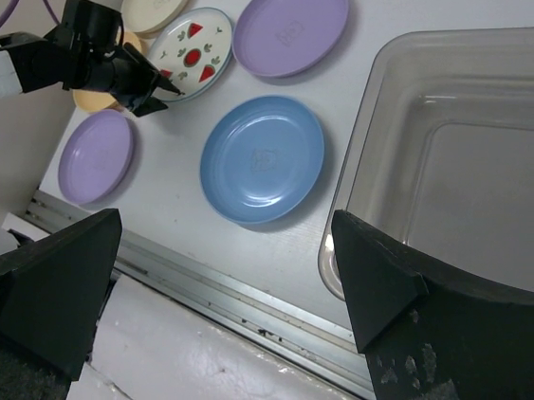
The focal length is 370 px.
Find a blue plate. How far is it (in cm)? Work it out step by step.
Position in the image: (265, 149)
Edge pixels: (214, 207), (310, 111)
Size in the image = sqrt((310 - 214)^2 + (207 - 111)^2) = 136 px
Physical size: about 19.8 cm
Distance = focal length * physical size / size in the image = 370 * 19.8 / 136 = 53.9 cm
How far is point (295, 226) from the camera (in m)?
0.502
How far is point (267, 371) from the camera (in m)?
0.451
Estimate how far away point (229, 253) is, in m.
0.539
